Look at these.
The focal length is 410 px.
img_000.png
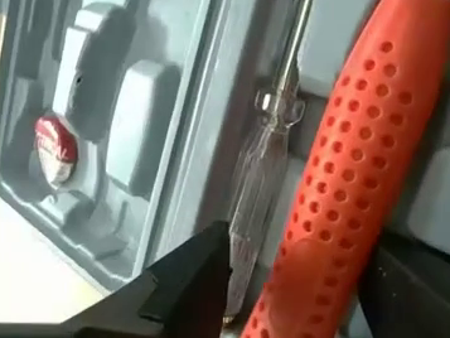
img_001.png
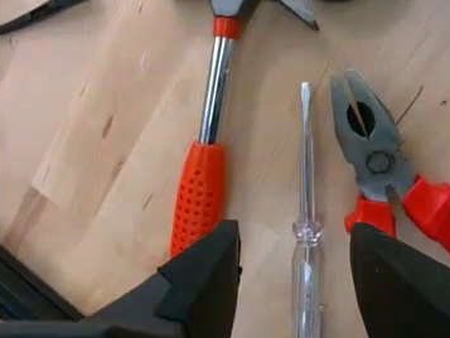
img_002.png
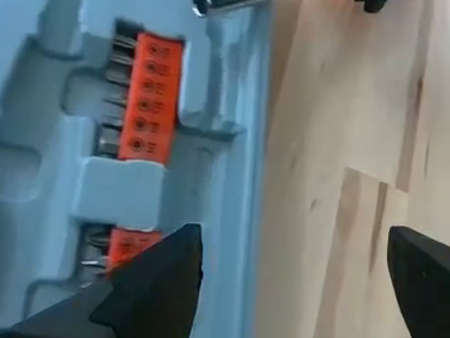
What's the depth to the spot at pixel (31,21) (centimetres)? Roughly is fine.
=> 15 centimeters
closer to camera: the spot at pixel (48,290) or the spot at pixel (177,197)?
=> The spot at pixel (48,290)
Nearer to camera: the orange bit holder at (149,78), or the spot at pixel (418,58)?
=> The orange bit holder at (149,78)
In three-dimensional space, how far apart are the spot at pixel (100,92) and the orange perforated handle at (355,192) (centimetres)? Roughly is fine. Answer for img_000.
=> 11 centimeters
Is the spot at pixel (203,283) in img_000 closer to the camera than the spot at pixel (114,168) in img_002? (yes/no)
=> Yes
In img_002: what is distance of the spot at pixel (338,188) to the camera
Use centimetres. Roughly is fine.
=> 19 centimeters
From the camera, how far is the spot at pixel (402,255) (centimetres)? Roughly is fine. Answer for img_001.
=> 8 centimeters
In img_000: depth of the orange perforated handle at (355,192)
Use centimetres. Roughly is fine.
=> 8 centimeters
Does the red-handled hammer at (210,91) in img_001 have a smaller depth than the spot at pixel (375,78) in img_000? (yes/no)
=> No
